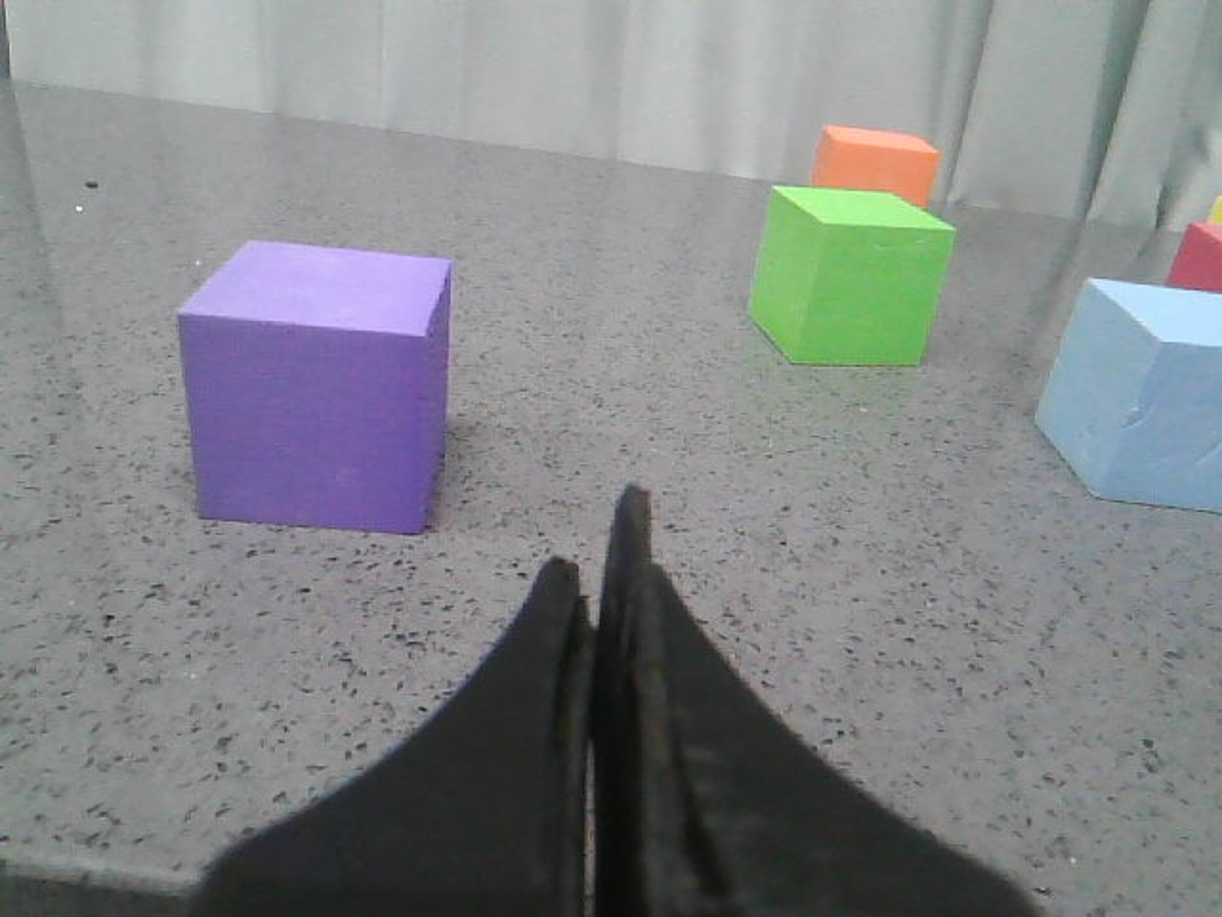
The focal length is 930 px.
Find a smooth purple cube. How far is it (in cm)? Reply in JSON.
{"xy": [316, 383], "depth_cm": 23.5}
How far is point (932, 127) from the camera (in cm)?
71.0
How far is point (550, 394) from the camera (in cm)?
34.7
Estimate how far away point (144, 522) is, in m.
0.249
